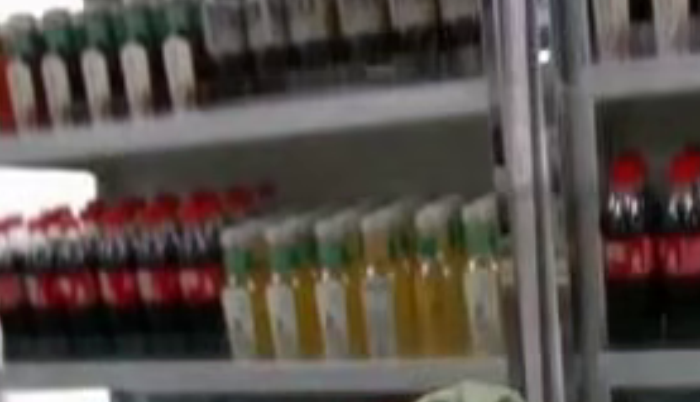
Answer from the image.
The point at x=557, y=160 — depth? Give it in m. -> I'd say 0.946 metres.
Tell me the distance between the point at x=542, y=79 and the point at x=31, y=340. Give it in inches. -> I'd say 36.1 inches.
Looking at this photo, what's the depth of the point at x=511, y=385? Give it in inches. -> About 39.3 inches.
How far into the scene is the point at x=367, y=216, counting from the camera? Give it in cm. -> That's 116.4 centimetres.
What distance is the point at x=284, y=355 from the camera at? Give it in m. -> 1.188 metres from the camera.
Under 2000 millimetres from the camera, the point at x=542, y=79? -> yes
